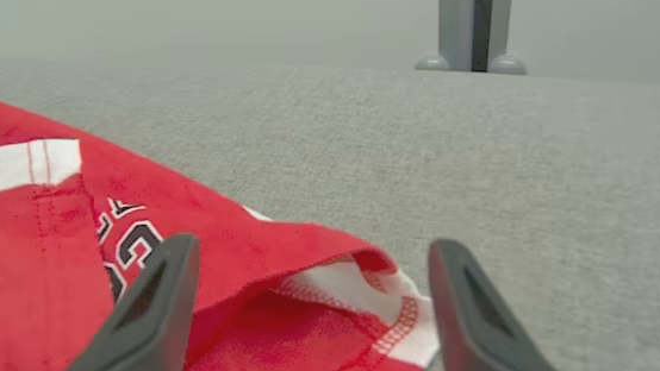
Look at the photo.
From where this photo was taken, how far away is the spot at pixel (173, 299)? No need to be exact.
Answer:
~3 in
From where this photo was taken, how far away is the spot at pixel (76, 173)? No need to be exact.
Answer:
~8 in
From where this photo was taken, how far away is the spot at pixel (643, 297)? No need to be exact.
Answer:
~7 in
